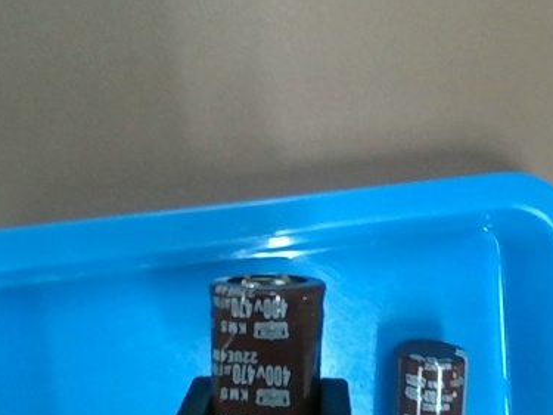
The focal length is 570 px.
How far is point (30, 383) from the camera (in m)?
0.219
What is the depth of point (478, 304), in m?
0.251
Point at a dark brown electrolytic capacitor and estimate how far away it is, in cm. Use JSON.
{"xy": [264, 313], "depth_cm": 13.4}
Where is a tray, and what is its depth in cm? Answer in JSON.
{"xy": [58, 338], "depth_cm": 21.9}
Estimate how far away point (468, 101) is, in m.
0.242
